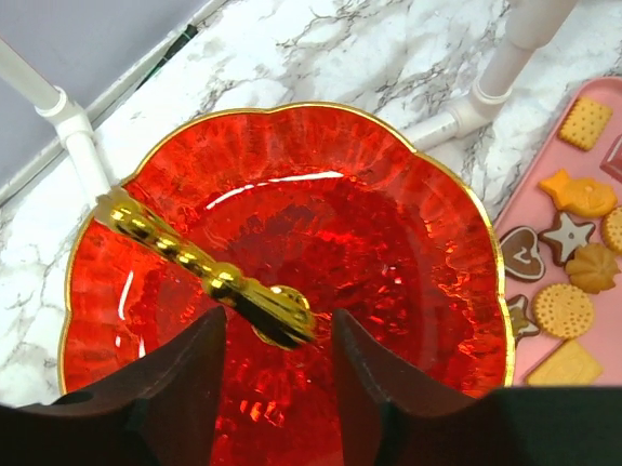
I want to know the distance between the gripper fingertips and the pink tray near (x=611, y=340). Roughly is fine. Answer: 35 cm
